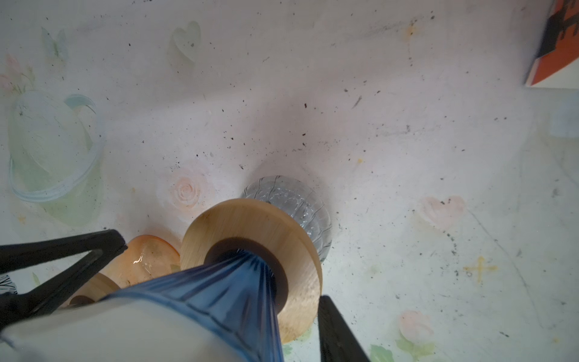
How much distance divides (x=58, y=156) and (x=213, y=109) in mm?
281

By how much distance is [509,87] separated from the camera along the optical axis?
15.8 cm

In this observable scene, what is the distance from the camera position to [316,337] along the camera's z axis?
0.27 metres

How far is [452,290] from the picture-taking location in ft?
0.69

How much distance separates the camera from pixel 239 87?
21.2cm

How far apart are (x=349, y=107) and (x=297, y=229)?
13.0cm

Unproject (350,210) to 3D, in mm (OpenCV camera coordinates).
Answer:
(70, 19, 215)

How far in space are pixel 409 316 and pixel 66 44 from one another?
20.22 inches

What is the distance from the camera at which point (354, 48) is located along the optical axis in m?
0.18

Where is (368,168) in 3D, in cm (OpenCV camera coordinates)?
(8.3, -2.1, 20.0)

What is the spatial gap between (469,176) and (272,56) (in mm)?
208

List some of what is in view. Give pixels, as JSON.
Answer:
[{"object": "dripper", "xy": [225, 298]}]

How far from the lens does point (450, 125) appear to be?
0.17 meters

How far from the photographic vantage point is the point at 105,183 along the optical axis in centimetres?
29.8

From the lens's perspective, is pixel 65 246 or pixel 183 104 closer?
pixel 65 246

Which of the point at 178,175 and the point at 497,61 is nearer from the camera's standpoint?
the point at 497,61

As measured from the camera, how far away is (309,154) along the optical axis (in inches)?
8.29

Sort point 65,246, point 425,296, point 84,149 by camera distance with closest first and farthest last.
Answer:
point 65,246 < point 425,296 < point 84,149
